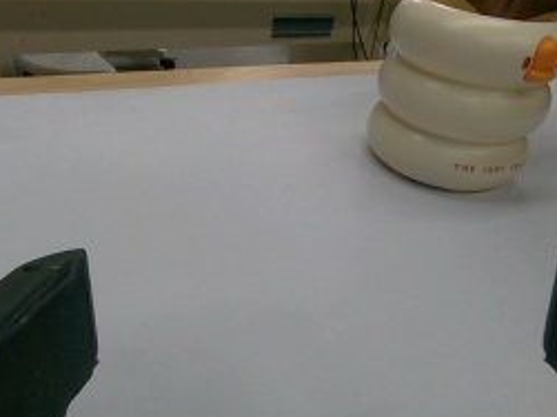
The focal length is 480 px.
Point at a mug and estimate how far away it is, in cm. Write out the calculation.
Pixel: (462, 94)
Opposite edges: (449, 190), (487, 14)
Span in the image = √((487 - 449)² + (190 - 14)²) = 180 px
Physical span ≈ 9.6 cm
Distance from the camera = focal length × physical span / span in the image = 480 × 9.6 / 180 = 25.6 cm
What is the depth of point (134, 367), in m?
0.176
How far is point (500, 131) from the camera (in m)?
0.267
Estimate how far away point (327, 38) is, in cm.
155.9
